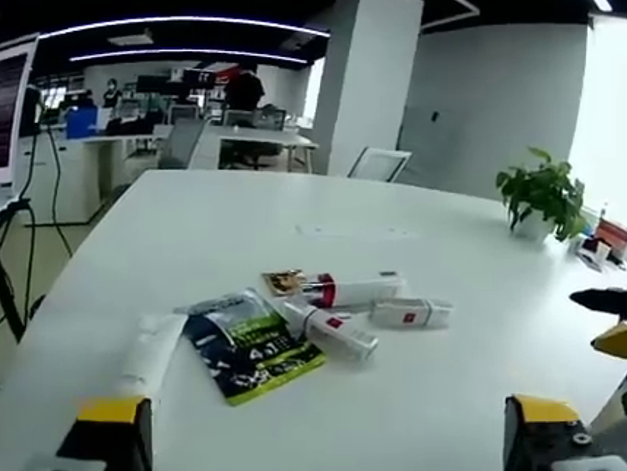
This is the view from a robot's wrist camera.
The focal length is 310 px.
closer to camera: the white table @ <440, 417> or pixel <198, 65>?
white table @ <440, 417>

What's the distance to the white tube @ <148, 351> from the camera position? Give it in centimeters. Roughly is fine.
26

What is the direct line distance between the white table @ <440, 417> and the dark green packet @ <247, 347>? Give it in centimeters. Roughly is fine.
22

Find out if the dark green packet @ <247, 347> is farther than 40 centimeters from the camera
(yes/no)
no

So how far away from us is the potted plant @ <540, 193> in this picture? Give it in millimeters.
845

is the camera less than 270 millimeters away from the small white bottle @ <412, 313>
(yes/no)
no

